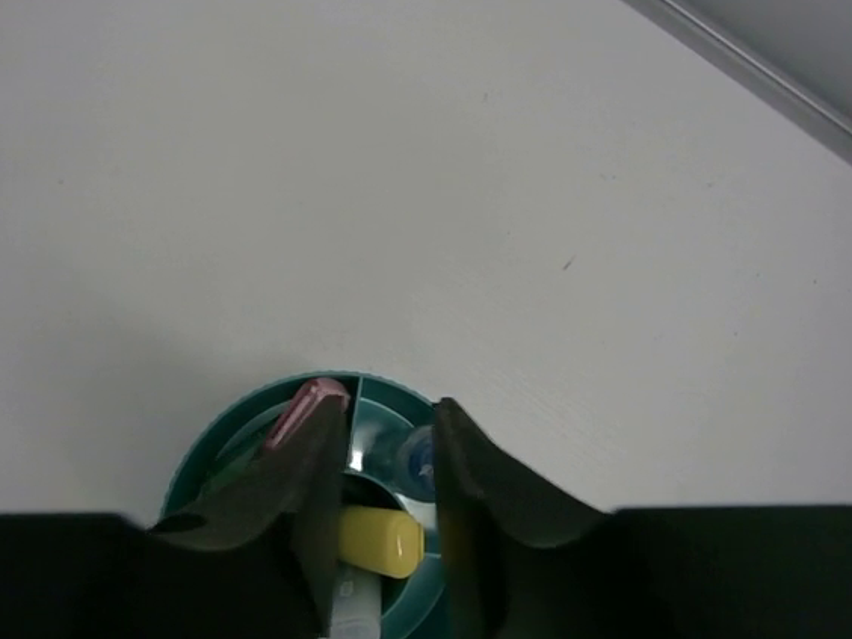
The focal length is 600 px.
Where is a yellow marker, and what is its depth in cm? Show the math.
Location: (382, 541)
Edges: (378, 574), (385, 508)
Apparent size = √((385 − 378)² + (574 − 508)²) = 66 px
Real size ≈ 2.3 cm
Distance from the camera = focal length × real size / apparent size = 600 × 2.3 / 66 = 20.9 cm
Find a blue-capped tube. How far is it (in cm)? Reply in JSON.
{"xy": [417, 455], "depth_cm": 23.5}
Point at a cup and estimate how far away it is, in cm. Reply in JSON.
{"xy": [402, 402], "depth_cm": 27.3}
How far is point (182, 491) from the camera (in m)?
0.255
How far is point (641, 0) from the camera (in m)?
0.481
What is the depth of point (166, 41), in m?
0.397
